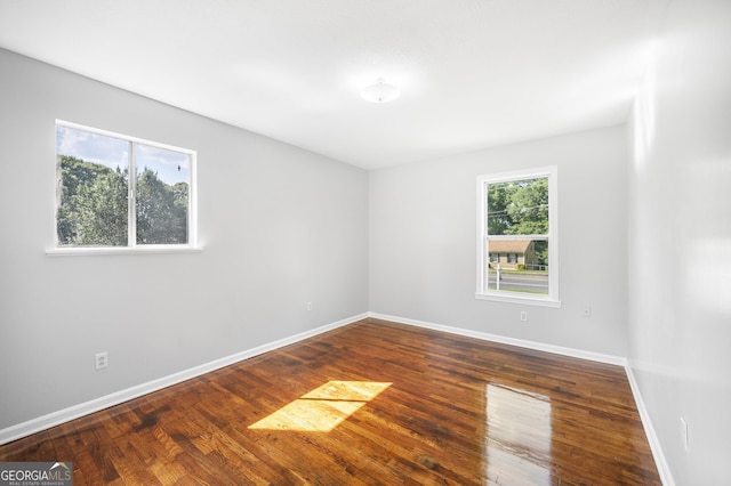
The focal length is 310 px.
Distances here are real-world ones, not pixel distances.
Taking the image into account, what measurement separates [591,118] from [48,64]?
472 cm

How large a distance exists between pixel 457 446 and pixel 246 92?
125 inches

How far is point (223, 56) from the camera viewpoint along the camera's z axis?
2.14 metres

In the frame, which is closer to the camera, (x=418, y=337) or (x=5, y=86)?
(x=5, y=86)

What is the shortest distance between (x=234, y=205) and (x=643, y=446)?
397 centimetres

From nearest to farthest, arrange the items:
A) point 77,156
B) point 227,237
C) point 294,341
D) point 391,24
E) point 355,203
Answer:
point 391,24 < point 77,156 < point 227,237 < point 294,341 < point 355,203

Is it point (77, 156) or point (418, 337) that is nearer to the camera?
point (77, 156)

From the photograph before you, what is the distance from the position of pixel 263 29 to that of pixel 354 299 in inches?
158

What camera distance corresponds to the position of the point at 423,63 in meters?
2.21

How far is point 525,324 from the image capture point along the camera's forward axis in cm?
388

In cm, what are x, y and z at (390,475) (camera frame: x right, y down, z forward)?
(14, 133, 175)

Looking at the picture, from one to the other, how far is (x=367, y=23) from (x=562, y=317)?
3.69m

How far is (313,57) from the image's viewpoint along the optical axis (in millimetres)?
2154

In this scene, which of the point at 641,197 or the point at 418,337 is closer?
the point at 641,197

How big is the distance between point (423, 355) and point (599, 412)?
166 cm

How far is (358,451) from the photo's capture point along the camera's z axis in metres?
1.95

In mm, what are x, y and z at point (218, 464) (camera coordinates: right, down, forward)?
(-882, 1336, 1839)

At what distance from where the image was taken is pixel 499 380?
2943 millimetres

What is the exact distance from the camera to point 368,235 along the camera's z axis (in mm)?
5457

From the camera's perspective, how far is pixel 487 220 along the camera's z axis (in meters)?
4.28

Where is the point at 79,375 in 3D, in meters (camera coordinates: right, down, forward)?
(-2.19, 1.02, 2.34)

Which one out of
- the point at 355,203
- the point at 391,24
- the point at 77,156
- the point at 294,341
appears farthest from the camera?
the point at 355,203

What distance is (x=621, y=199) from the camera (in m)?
3.30
